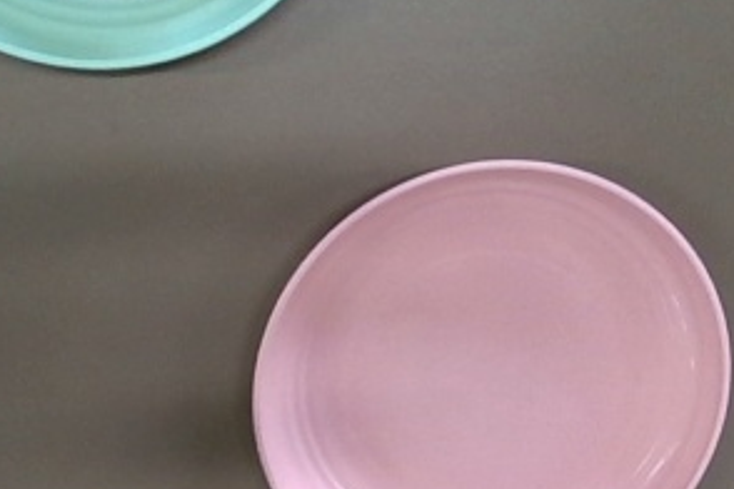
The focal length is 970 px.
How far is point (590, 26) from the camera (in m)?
0.375
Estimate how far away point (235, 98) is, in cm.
37.6
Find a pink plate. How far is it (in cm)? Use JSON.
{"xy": [495, 360], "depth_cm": 41.8}
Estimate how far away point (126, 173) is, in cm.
38.3
